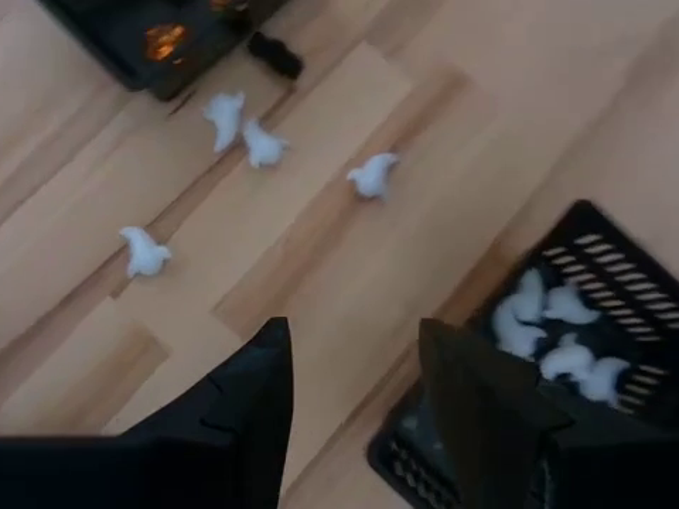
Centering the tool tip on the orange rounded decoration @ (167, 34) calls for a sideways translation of 9.6cm left.
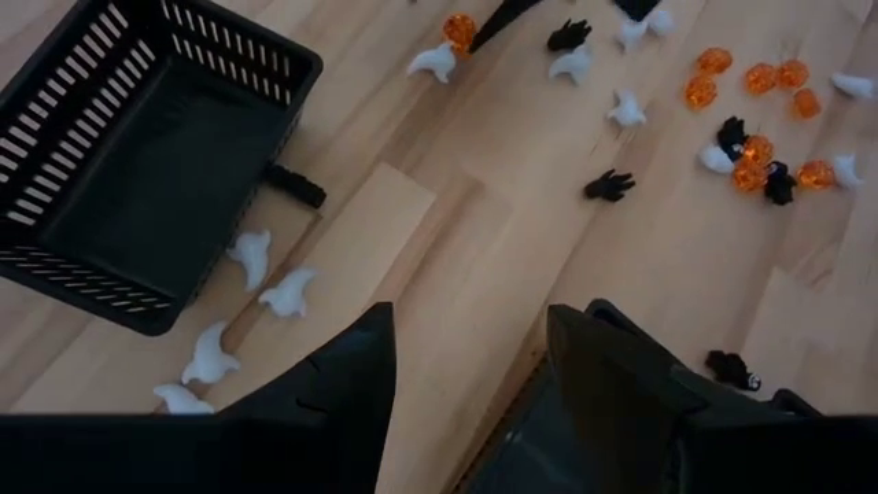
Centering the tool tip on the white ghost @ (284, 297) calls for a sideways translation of 9.8cm left.
